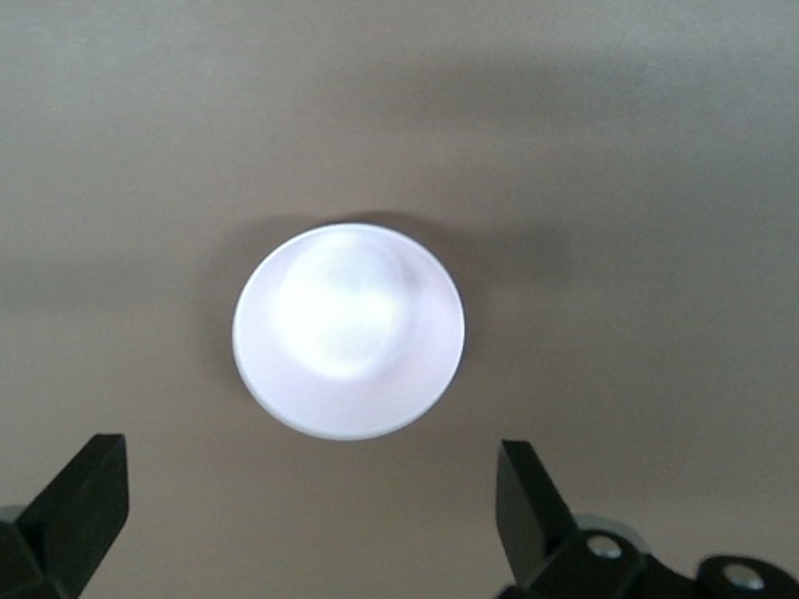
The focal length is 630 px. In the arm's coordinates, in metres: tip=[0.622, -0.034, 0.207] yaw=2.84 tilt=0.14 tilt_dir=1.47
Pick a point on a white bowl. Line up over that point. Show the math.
White bowl: at (349, 315)
Going straight down, the gripper lands at: (324, 271)
Gap right in the picture: about 0.014 m
Gap up in the picture: about -0.027 m
Picture right, in the arm's axes = (cos(yaw), sin(yaw)) = (cos(2.84), sin(2.84)) = (-0.955, 0.297)
Picture up, in the arm's axes = (-sin(yaw), cos(yaw)) = (-0.297, -0.955)
Move = gap right * picture right + gap up * picture up = 0.014 * (-0.955, 0.297) + (-0.027) * (-0.297, -0.955) = (-0.005, 0.030) m
Target = tip + move = (0.622, -0.034) + (-0.005, 0.030) = (0.617, -0.004) m
Distance to move = sqrt((-0.005)^2 + 0.030^2) = 0.030 m
Lined up already (within 0.02 m)? 0.030 >= 0.02, so no
